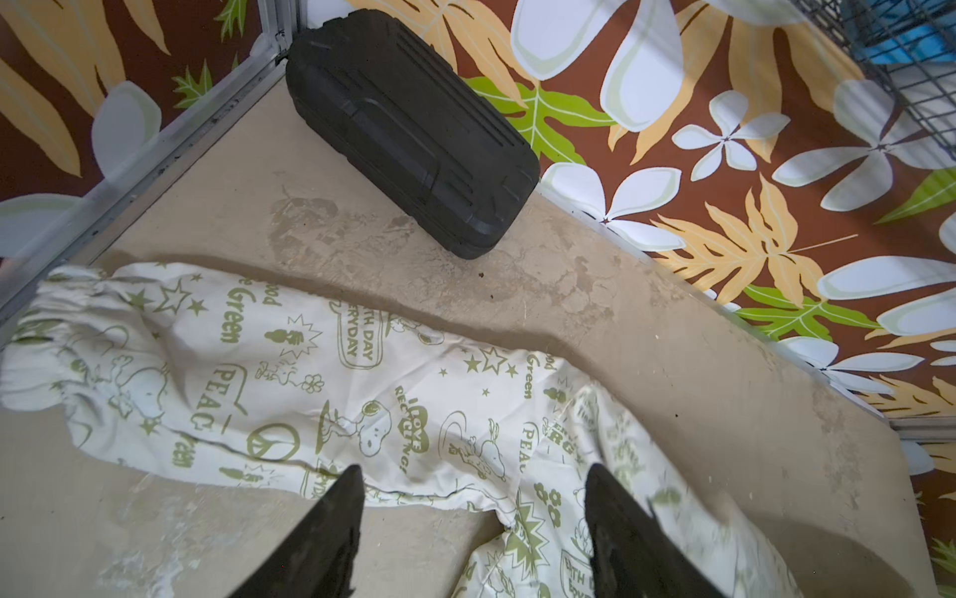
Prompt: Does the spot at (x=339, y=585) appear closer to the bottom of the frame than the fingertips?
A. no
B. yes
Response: B

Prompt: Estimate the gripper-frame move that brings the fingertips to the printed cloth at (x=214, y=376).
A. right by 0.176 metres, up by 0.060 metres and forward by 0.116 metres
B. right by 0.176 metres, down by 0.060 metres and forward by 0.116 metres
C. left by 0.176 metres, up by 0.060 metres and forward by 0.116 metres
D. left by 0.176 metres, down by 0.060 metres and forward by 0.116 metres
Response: D

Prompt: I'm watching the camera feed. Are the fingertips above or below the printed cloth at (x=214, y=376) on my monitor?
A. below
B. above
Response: A

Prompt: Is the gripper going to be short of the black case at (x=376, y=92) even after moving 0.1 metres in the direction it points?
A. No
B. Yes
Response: B

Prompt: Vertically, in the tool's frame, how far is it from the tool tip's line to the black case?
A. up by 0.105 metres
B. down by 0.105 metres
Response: A

